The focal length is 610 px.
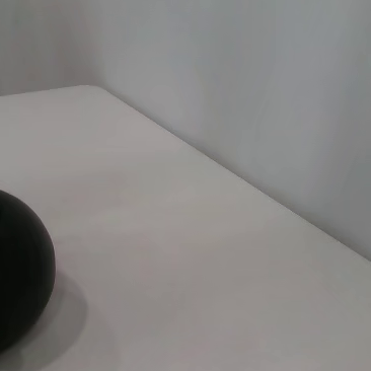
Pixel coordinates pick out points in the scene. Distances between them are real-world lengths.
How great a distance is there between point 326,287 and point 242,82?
20.8cm

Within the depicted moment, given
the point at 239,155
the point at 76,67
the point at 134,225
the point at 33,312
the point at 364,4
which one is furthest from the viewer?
the point at 76,67

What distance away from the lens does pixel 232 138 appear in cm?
60.9

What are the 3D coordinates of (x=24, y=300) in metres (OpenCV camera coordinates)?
(-0.094, 0.068, 0.362)

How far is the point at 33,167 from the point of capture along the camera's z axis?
0.622m

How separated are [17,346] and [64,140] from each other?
324 millimetres

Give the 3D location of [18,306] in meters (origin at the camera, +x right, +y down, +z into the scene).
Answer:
(-0.097, 0.071, 0.359)

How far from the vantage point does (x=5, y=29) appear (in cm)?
105.5

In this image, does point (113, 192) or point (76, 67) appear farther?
point (76, 67)

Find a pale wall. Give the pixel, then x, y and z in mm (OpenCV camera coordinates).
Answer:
[303,87], at (97, -80, 505)

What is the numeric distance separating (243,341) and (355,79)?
0.684 feet

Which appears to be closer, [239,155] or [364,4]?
[364,4]

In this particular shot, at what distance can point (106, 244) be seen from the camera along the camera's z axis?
0.501m

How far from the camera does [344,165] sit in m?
0.494

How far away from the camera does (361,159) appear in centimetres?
47.6

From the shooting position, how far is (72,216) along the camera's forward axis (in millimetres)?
538

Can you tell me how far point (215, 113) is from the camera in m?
0.620

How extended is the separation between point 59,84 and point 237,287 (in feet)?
1.902
